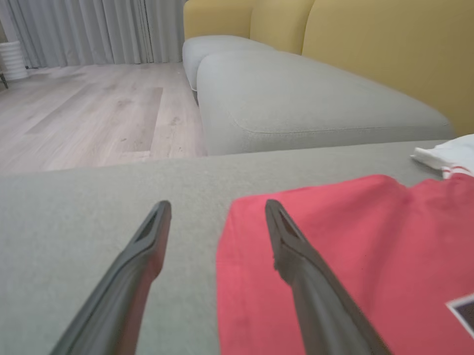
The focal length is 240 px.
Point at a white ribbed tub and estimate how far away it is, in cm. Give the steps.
Position in the image: (12, 59)
Edge pixels: (8, 42), (17, 79)
Apparent span = √((17 - 8)² + (79 - 42)²) = 38 px
Actual span ≈ 33.9 cm
Depth = focal length · actual span / apparent span = 240 · 33.9 / 38 = 214.1 cm
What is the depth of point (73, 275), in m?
0.17
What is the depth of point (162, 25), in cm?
291.2
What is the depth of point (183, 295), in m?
0.15
